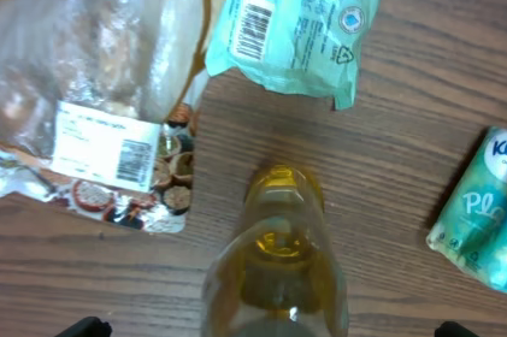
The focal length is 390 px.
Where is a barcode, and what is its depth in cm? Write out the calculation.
Location: (258, 10)
Endpoints: (238, 25), (268, 32)
Apparent size = √((268 - 238)² + (32 - 25)²) = 31 px
Real size ≈ 1.5 cm
Distance = focal length × real size / apparent size = 390 × 1.5 / 31 = 18.9 cm
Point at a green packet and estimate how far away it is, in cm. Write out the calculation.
Location: (293, 25)
Endpoints: (223, 8), (360, 45)
Apparent size = √((360 - 223)² + (45 - 8)²) = 142 px
Real size ≈ 6.9 cm
Distance = focal length × real size / apparent size = 390 × 6.9 / 142 = 19.0 cm
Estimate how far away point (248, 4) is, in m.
0.185
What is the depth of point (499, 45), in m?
0.207
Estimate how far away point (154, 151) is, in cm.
20.3
